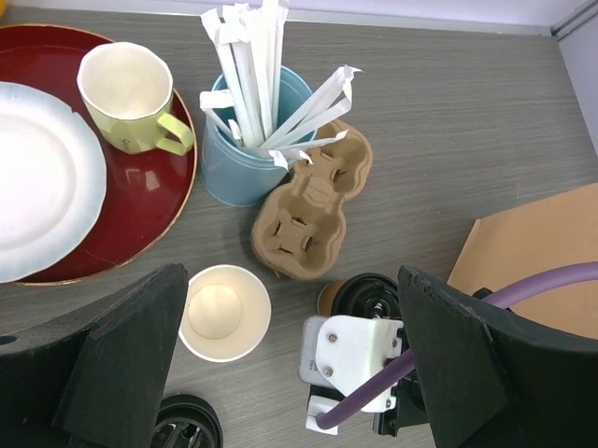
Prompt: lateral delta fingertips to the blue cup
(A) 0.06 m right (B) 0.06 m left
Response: B

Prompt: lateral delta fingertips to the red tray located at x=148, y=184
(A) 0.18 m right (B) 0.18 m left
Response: B

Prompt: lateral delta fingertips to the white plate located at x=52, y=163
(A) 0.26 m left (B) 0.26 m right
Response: A

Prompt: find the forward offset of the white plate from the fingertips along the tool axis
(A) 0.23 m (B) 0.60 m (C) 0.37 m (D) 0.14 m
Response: A

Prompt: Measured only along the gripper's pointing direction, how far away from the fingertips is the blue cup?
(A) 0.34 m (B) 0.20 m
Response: B

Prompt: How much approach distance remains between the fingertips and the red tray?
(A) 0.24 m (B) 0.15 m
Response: A

